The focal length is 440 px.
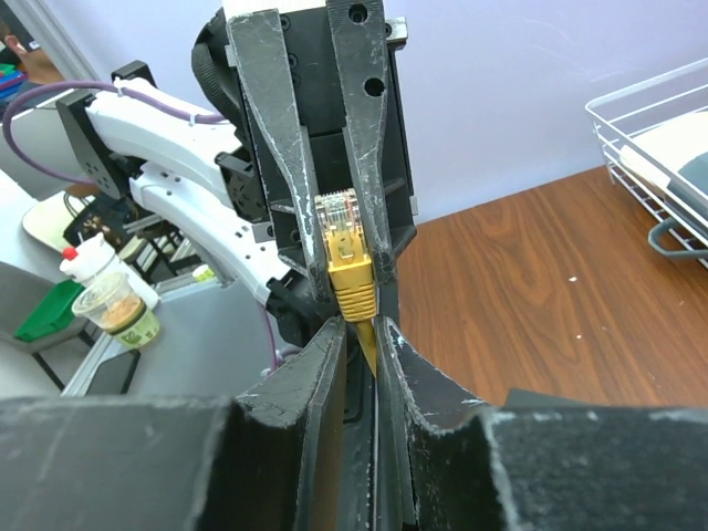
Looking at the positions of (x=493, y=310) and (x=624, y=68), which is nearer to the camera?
(x=493, y=310)

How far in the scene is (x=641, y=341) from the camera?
41.8cm

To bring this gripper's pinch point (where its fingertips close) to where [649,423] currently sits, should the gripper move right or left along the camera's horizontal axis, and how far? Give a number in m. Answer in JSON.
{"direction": "right", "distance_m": 0.024}

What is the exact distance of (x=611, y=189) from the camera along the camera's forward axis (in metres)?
0.604

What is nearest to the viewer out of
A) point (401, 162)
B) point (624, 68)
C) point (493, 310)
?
point (401, 162)

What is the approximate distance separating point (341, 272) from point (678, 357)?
405mm

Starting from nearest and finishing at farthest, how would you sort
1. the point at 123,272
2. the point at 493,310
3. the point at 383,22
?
the point at 383,22
the point at 493,310
the point at 123,272

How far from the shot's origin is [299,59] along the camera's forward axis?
175 mm

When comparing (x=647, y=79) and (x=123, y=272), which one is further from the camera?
(x=123, y=272)

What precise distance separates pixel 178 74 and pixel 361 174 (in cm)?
59.3

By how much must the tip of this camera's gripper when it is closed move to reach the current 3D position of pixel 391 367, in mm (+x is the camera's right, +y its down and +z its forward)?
(8, 4, -49)

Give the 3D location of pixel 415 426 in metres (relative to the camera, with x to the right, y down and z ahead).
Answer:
(0.008, 0.022, 0.063)

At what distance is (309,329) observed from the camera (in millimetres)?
465

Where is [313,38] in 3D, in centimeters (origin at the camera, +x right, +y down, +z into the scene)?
(-2.0, -9.4, 17.3)

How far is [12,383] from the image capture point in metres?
1.952

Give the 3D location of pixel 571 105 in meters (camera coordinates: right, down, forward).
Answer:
(0.303, -0.242, 0.626)

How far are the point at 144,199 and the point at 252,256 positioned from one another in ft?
0.440

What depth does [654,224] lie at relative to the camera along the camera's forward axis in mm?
526

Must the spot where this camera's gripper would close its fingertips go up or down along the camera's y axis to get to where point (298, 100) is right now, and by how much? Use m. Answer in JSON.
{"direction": "up", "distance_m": 0.089}

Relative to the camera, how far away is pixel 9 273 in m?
2.028

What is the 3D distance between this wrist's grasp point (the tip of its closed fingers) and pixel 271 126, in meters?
0.077

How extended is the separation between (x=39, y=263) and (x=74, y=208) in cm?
34.6

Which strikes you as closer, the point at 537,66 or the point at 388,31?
the point at 388,31

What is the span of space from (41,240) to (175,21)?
2254 mm

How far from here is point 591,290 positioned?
0.489 metres

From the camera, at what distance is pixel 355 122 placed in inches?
6.05

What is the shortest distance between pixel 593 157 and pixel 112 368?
2.789ft
